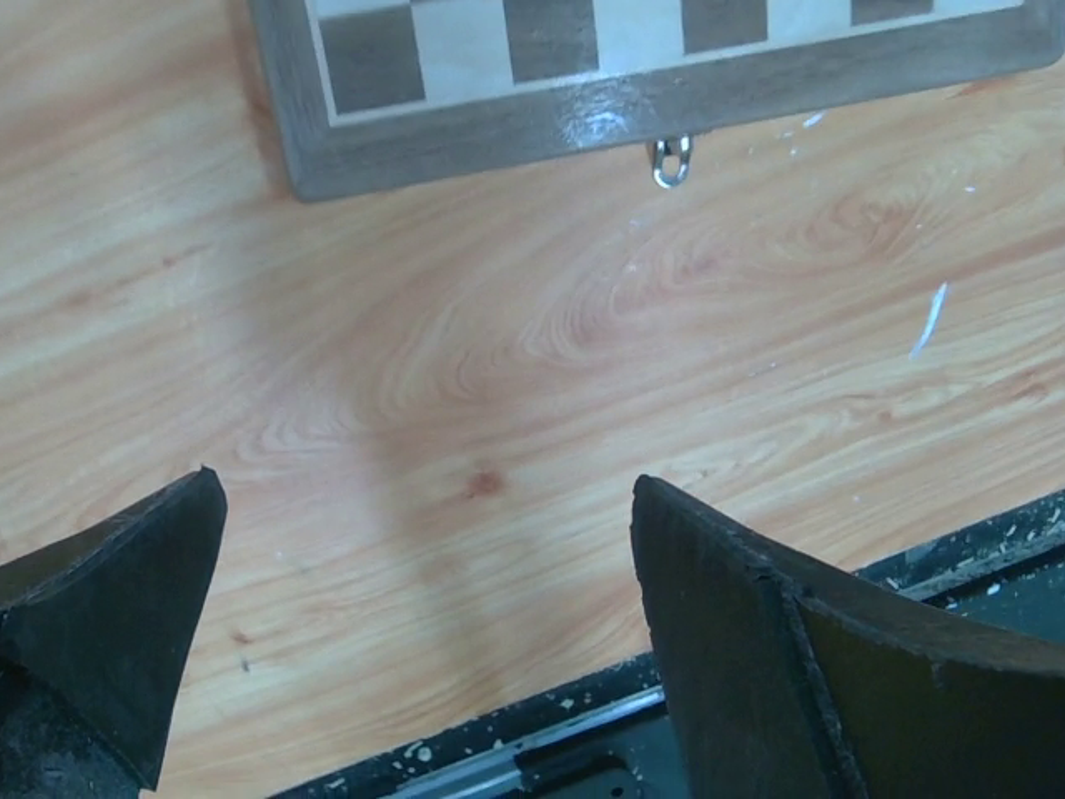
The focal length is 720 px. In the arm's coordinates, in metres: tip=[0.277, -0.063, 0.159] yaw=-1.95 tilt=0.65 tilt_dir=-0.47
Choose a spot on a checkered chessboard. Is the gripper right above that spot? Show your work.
Checkered chessboard: at (418, 57)
Where the gripper would land: (397, 358)
Offset right in the image: about 0.005 m
Offset up in the image: about 0.109 m
Image right, in the arm's axes = (cos(yaw), sin(yaw)) = (cos(-1.95), sin(-1.95)) = (-0.370, -0.929)
Image up, in the arm's axes = (-sin(yaw), cos(yaw)) = (0.929, -0.370)
Move = offset right * image right + offset up * image up = 0.005 * (-0.370, -0.929) + 0.109 * (0.929, -0.370) = (0.099, -0.045) m
Goal = tip + move = (0.277, -0.063) + (0.099, -0.045) = (0.376, -0.108) m
Length of the move = sqrt(0.099^2 + (-0.045)^2) = 0.109 m
Lined up (within 0.02 m)? 0.109 >= 0.02, so no
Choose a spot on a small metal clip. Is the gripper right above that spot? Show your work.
Small metal clip: at (668, 148)
Where the gripper would land: (397, 358)
Offset right in the image: about 0.104 m
Offset up in the image: about 0.083 m
Image right, in the arm's axes = (cos(yaw), sin(yaw)) = (cos(-1.95), sin(-1.95)) = (-0.370, -0.929)
Image up, in the arm's axes = (-sin(yaw), cos(yaw)) = (0.929, -0.370)
Move = offset right * image right + offset up * image up = 0.104 * (-0.370, -0.929) + 0.083 * (0.929, -0.370) = (0.039, -0.127) m
Goal = tip + move = (0.277, -0.063) + (0.039, -0.127) = (0.316, -0.190) m
Length of the move = sqrt(0.039^2 + (-0.127)^2) = 0.133 m
Lined up (within 0.02 m)? 0.133 >= 0.02, so no
